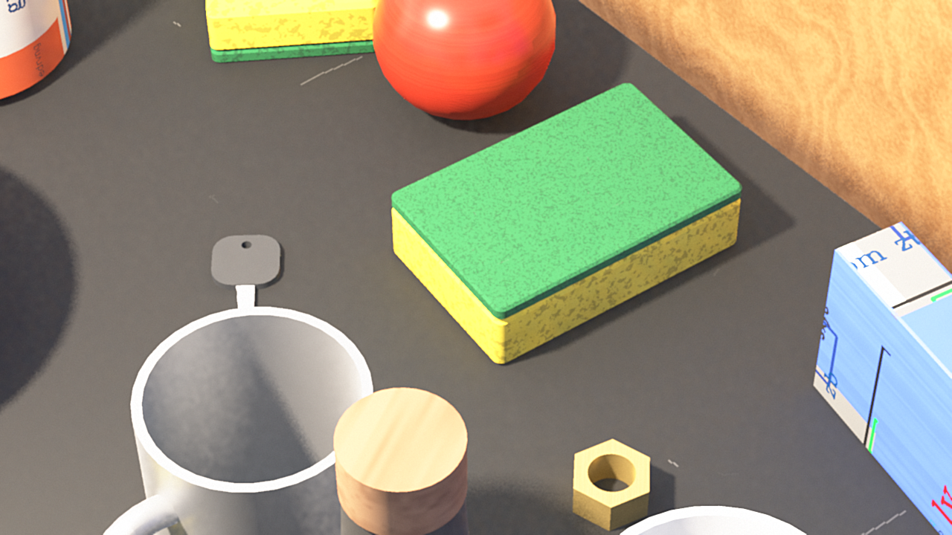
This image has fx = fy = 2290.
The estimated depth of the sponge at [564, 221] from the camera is 84 centimetres.
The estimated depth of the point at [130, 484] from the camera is 80 centimetres.
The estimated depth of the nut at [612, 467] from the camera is 79 centimetres.
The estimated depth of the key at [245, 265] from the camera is 87 centimetres.
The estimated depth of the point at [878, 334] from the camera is 77 centimetres.
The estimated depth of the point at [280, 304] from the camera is 86 centimetres.
